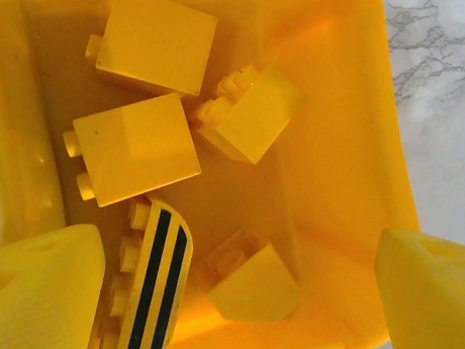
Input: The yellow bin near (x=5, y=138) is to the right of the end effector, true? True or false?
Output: False
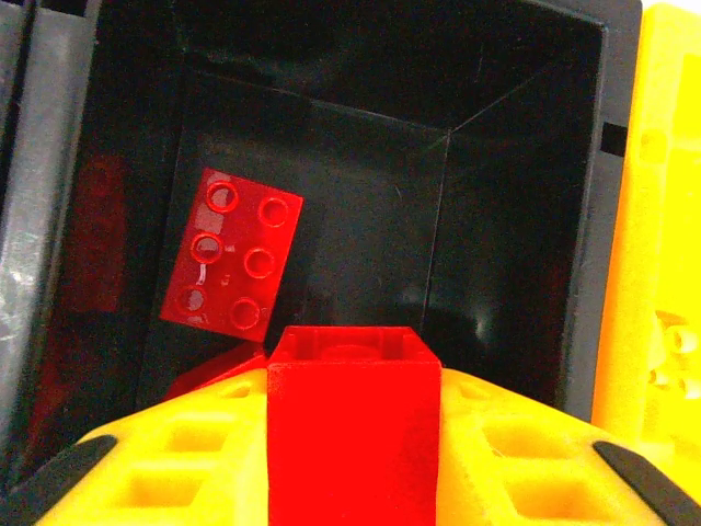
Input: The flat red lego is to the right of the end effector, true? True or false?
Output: False
